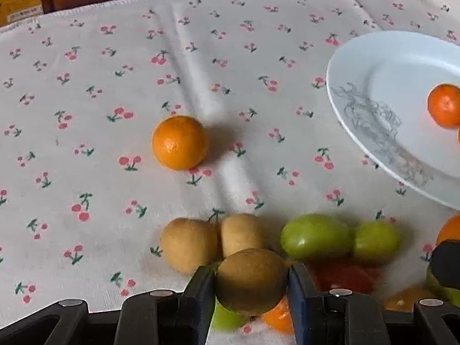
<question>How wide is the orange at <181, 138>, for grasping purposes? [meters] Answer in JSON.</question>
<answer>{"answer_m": 0.03}</answer>
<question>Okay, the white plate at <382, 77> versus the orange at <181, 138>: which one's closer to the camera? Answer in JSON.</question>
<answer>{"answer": "orange"}</answer>
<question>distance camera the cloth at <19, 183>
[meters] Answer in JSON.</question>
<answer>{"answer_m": 0.23}</answer>
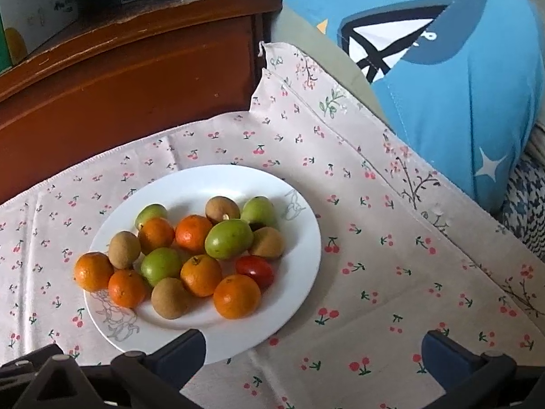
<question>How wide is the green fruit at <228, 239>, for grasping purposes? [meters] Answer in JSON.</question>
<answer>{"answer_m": 0.04}</answer>
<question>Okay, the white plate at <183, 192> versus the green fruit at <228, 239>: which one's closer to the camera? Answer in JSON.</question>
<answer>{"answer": "green fruit"}</answer>
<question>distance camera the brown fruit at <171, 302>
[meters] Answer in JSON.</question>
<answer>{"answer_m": 0.22}</answer>
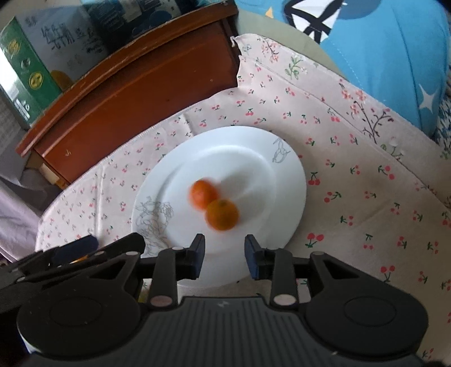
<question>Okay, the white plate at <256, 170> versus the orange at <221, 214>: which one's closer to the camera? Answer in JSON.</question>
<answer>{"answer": "orange"}</answer>
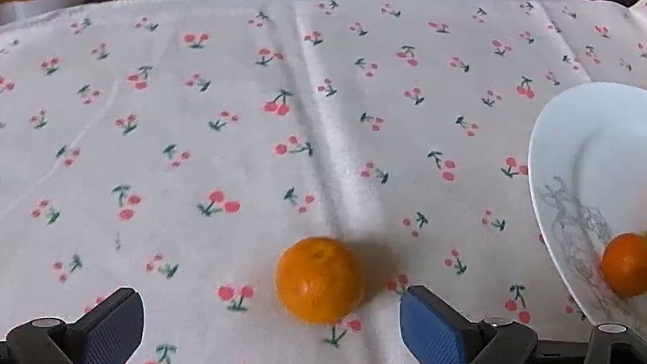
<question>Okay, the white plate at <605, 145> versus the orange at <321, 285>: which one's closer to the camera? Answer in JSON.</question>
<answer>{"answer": "orange"}</answer>
